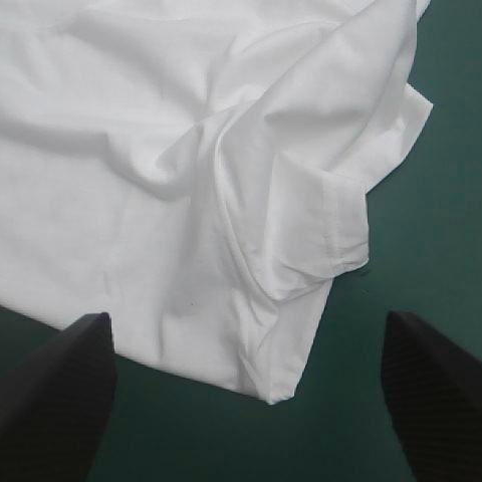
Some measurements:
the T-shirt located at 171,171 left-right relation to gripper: Left.
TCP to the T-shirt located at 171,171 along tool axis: 20.0 centimetres.
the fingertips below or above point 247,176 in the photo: Below.
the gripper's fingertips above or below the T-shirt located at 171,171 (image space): Below.
